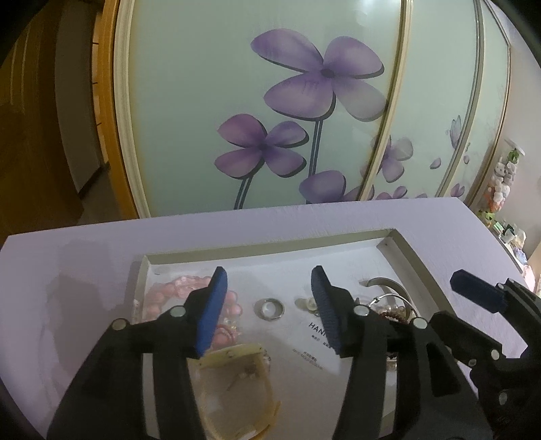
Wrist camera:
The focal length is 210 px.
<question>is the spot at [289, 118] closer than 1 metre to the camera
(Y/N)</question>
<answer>Y.</answer>
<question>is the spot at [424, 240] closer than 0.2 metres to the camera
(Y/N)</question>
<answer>N.</answer>
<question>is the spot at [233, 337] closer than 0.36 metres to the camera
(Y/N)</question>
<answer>Y.</answer>
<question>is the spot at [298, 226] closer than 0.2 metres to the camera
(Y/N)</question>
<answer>N.</answer>
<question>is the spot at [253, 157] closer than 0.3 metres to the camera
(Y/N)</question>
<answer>N.</answer>
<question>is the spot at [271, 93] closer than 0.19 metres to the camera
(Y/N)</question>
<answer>N.</answer>
